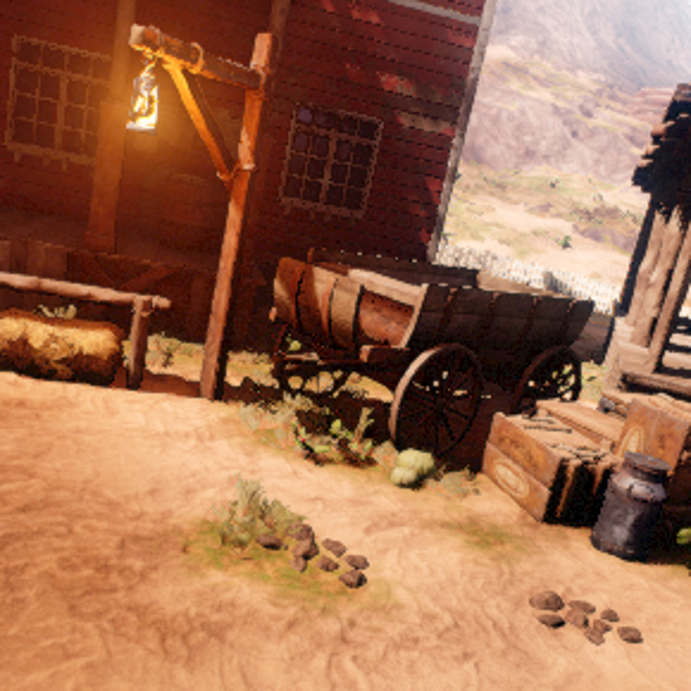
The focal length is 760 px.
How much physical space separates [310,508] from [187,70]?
11.9 ft

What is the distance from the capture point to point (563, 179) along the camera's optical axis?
46214mm

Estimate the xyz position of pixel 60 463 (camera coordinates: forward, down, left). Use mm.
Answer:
(5393, 864, 2056)

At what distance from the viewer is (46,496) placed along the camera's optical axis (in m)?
4.87

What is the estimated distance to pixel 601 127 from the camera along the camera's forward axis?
5125 cm

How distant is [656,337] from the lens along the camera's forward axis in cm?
832

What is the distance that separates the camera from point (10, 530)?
4367 millimetres

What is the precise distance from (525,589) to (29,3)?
404 inches

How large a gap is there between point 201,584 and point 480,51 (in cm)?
1030

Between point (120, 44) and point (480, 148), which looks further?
point (480, 148)

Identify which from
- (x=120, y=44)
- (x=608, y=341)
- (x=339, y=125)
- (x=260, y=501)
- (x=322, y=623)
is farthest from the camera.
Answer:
(x=608, y=341)

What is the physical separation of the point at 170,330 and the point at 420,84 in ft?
18.6

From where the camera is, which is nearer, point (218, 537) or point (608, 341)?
point (218, 537)

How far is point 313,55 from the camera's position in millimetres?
11753

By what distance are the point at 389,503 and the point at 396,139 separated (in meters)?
7.78

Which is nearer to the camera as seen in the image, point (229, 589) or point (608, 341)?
point (229, 589)

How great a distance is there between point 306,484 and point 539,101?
51.0 meters

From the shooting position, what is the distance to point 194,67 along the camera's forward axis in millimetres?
6202

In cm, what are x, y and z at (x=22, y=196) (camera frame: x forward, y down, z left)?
(1139, -216, 479)

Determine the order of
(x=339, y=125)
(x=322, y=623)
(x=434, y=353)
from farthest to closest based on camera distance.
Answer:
(x=339, y=125), (x=434, y=353), (x=322, y=623)

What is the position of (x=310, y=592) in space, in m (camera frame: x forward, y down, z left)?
(4.34, 1.45, 0.21)

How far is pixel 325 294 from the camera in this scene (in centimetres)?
662

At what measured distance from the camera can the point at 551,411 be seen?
7.32 metres
